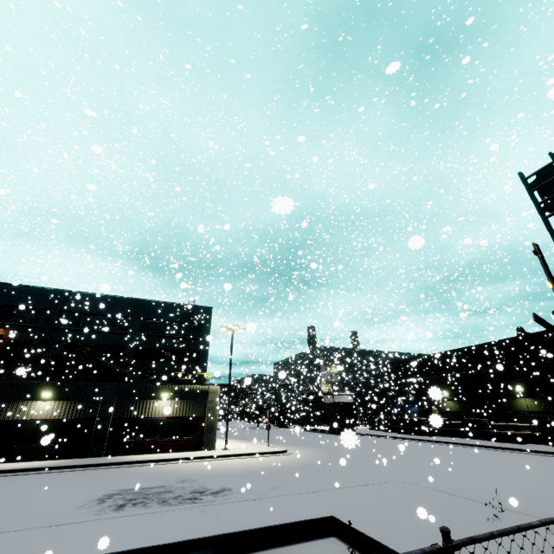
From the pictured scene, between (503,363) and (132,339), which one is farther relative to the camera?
(503,363)

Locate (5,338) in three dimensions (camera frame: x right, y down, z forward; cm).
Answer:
(-2608, 595, 2662)

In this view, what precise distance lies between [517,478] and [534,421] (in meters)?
5.31

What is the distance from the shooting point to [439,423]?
2.20m

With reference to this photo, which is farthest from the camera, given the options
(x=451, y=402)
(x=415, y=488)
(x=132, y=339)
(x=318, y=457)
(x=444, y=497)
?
(x=451, y=402)

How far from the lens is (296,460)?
1897cm

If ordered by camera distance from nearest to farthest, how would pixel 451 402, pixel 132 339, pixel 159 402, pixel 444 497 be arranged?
pixel 444 497 < pixel 159 402 < pixel 132 339 < pixel 451 402

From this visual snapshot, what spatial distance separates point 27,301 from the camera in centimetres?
2852

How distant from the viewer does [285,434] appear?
3881 cm

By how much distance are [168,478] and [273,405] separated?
64.2 metres

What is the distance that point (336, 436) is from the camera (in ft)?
116

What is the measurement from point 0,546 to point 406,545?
9.38 m

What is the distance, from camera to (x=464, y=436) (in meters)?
28.2

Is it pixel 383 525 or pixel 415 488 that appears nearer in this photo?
pixel 383 525

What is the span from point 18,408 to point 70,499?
12906mm

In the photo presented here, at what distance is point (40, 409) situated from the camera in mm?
19641

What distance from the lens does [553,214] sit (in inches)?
297

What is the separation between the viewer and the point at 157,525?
7.61 m

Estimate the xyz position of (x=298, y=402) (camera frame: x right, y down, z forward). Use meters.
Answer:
(4.77, 28.14, 62.31)

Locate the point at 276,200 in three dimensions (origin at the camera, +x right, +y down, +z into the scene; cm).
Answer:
(0, -39, 140)

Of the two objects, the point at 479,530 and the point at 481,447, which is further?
the point at 481,447

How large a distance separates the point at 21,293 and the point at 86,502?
27274mm

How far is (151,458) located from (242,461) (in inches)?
243
